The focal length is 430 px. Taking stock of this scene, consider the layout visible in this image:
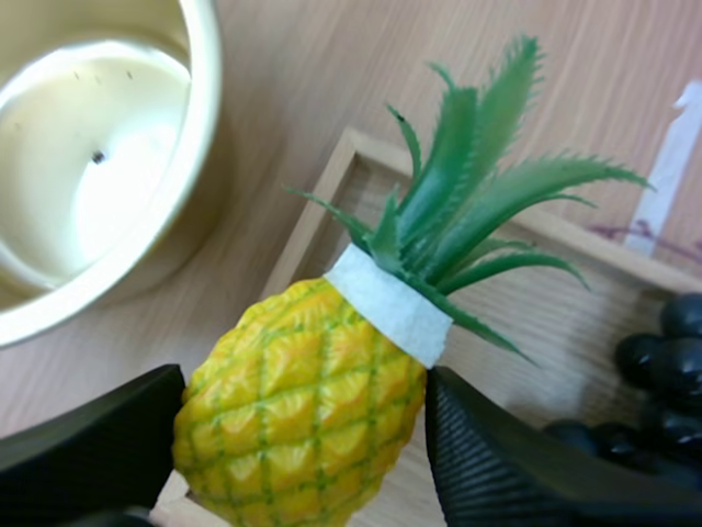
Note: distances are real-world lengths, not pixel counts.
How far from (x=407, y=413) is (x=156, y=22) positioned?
19.5 centimetres

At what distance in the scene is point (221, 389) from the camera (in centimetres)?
9.4

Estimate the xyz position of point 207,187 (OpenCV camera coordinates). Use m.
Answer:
(-0.060, -0.033, 0.176)

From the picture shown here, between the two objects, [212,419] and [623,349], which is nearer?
[212,419]

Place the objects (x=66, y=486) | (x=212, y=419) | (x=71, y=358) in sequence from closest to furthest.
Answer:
(x=66, y=486)
(x=212, y=419)
(x=71, y=358)

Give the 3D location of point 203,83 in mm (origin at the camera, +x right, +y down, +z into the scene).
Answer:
(-45, -54, 125)

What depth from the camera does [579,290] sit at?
0.17 m

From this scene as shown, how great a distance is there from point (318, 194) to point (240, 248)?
49 millimetres

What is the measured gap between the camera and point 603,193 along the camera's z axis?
0.18 metres

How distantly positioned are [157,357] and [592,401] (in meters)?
0.18

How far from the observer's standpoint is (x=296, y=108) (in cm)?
20.0

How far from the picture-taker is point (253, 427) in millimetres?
89

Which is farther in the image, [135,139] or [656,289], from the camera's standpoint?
[135,139]

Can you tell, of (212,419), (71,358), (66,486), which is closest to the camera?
(66,486)

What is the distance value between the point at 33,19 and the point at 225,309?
15.4 cm

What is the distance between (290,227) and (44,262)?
115 mm

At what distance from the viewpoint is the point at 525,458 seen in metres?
0.07

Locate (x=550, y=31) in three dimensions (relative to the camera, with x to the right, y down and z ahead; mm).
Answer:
(91, -110, 195)

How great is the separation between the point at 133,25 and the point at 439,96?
145 millimetres

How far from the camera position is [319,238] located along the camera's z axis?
0.577 feet

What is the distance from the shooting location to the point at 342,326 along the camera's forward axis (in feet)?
0.32

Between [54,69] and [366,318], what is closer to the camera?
[366,318]

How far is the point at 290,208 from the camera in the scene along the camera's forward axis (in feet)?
0.63
